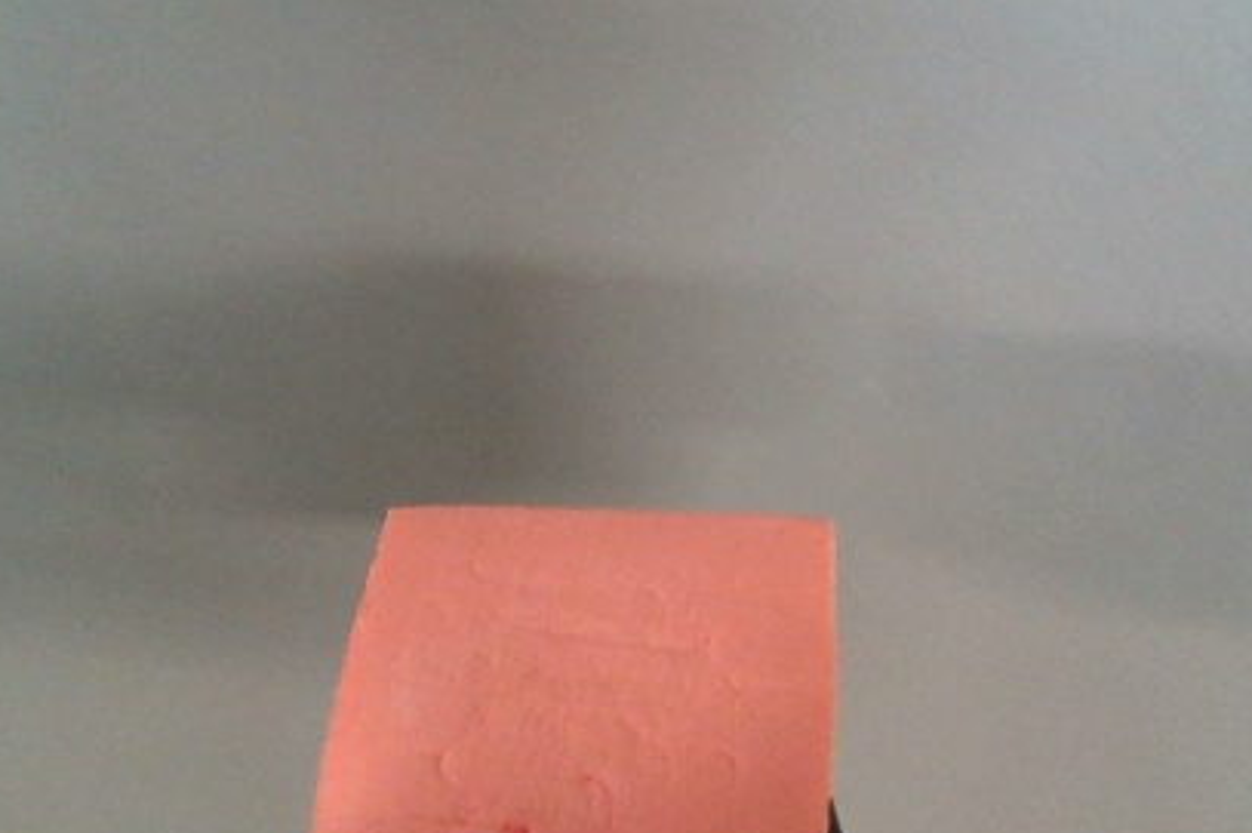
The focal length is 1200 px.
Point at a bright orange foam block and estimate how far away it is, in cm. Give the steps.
Position in the image: (576, 779)
Endpoints: (318, 805), (825, 831)
Size in pixels = √((825 − 318)² + (831 − 805)²) = 508 px
Physical size ≈ 5.4 cm
Depth = focal length × physical size ÷ size in pixels = 1200 × 5.4 ÷ 508 = 12.8 cm
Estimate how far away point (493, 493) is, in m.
0.323
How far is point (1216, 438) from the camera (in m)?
0.296
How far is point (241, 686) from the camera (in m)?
0.364
